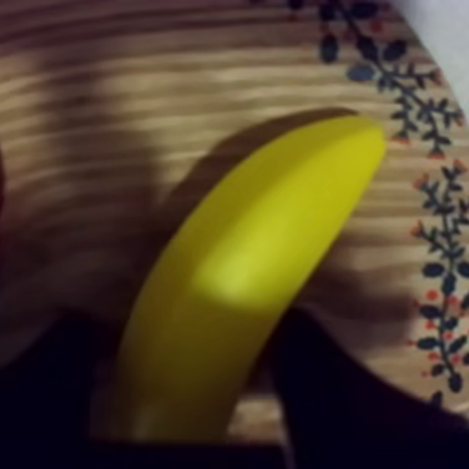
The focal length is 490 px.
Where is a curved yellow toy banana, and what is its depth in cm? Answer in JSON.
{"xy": [246, 250], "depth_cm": 9.7}
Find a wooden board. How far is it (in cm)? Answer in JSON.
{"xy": [126, 94], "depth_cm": 11.7}
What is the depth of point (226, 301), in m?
0.10
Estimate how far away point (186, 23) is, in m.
0.11
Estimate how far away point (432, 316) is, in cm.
13.6
